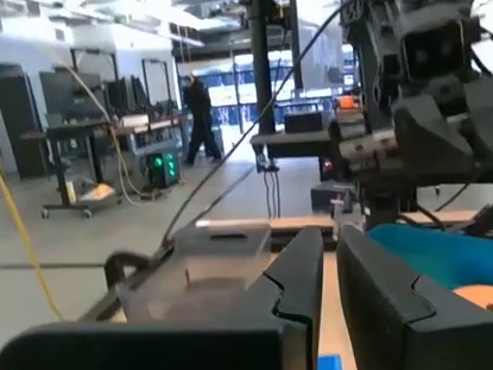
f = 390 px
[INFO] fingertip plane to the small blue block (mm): 157
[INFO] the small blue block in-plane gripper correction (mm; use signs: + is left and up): [-24, -211]
